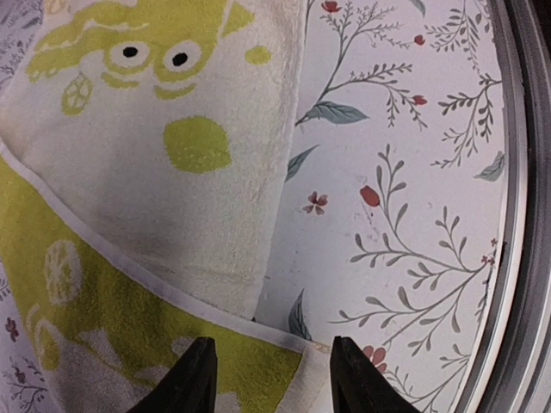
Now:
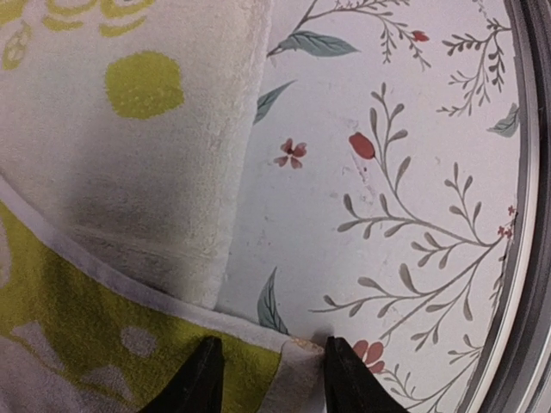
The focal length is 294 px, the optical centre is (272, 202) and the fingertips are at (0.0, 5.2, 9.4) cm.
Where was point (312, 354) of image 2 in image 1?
[327, 355]
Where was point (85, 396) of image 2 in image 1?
[137, 388]
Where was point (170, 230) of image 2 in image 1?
[219, 261]
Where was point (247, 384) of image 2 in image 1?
[273, 379]
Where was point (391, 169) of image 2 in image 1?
[392, 214]
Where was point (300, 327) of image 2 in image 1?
[321, 335]
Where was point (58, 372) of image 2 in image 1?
[116, 369]
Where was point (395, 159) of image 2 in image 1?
[395, 206]
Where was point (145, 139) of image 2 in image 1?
[200, 190]
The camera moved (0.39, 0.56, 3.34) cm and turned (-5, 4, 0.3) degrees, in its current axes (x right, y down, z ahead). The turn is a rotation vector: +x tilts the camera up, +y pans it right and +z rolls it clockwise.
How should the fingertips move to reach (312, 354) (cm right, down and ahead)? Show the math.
Match in image 1: (327, 355)
Lens distortion: too large to triangulate
Depth ≈ 9.3 cm
Right of the camera ≈ 1.4 cm
Down from the camera ≈ 5.3 cm
From the fingertips = (right, down, depth) - fingertips = (1.4, 5.3, 9.3) - (0.0, 5.2, 9.4) = (1.4, 0.1, -0.1) cm
Would closing now pinch that exact spot? yes
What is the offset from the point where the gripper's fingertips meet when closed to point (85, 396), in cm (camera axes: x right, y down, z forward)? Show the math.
Match in image 1: (137, 388)
Lens distortion: too large to triangulate
Depth ≈ 8.8 cm
Right of the camera ≈ -8.0 cm
Down from the camera ≈ 8.3 cm
From the fingertips = (right, down, depth) - fingertips = (-8.0, 8.3, 8.8) - (0.0, 5.2, 9.4) = (-8.0, 3.1, -0.6) cm
Would closing now pinch that exact spot? no
